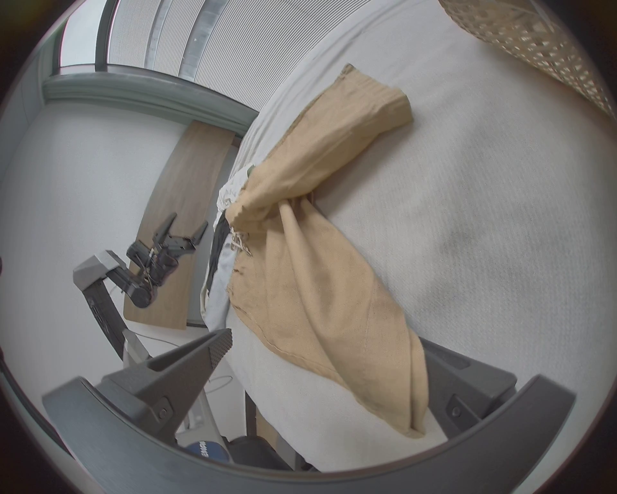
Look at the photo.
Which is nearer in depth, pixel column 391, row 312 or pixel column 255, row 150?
pixel column 391, row 312
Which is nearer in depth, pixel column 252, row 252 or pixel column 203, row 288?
pixel column 252, row 252
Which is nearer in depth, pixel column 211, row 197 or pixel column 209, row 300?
pixel column 209, row 300
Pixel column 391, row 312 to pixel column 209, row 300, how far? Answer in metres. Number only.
0.594
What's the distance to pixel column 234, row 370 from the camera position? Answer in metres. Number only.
0.323
